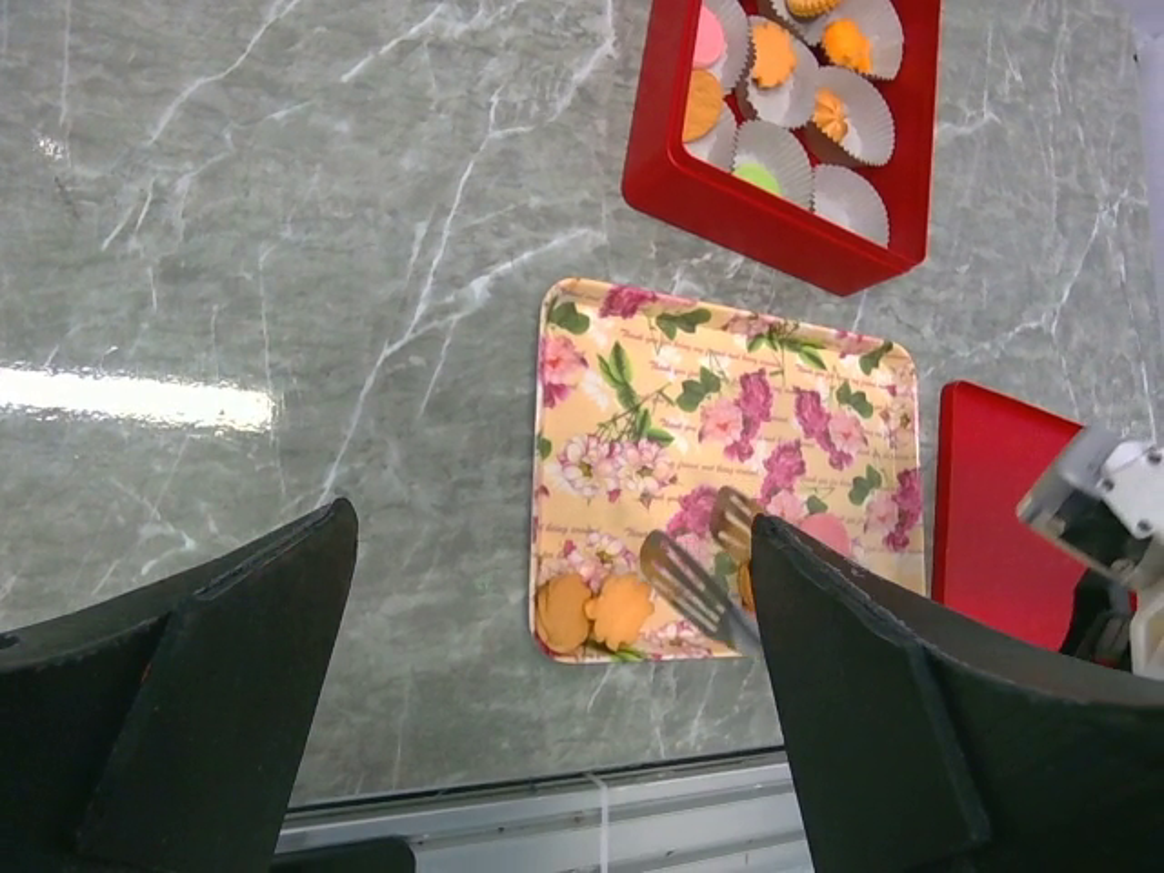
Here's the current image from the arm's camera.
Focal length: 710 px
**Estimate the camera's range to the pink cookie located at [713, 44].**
47.3 centimeters.

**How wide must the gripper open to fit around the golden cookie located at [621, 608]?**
4.1 centimeters.

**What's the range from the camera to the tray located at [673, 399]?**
43.7 centimeters.

